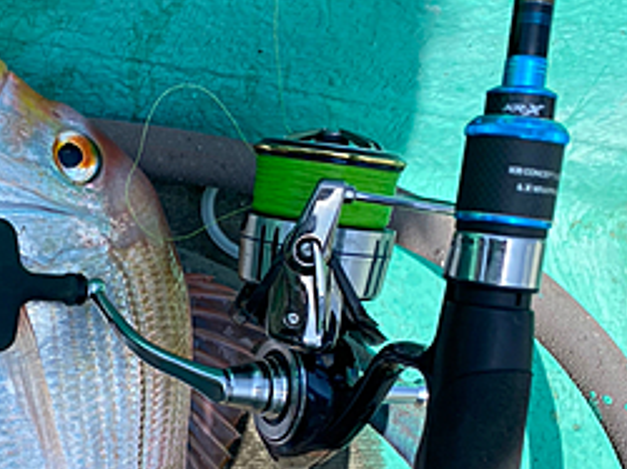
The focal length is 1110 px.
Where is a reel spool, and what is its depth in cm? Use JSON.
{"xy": [297, 191], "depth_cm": 38.1}
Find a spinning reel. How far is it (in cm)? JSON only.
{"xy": [282, 292], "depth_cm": 34.6}
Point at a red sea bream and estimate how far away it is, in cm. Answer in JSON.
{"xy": [48, 427], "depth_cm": 40.6}
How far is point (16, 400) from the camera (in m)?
0.403
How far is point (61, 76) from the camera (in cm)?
46.4
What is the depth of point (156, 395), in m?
0.421
